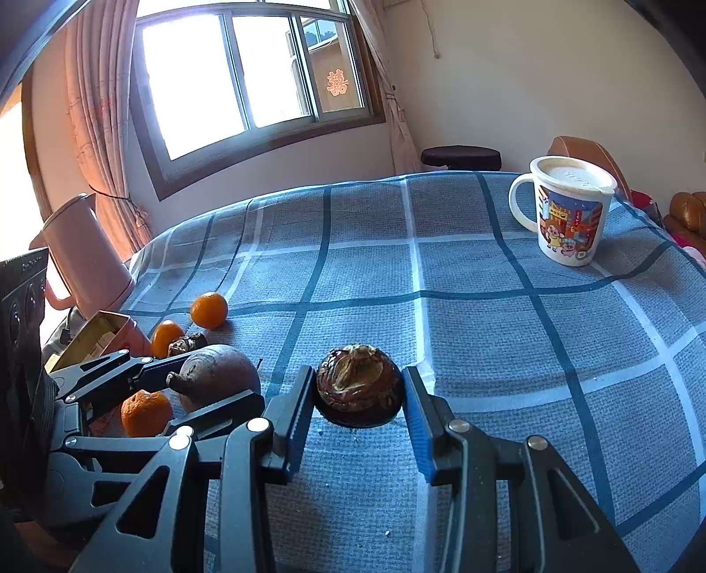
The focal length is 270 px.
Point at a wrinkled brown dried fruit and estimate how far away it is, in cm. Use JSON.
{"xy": [358, 388], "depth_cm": 10.2}
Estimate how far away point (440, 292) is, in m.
0.222
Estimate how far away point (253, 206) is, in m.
0.372
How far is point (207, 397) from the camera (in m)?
0.115
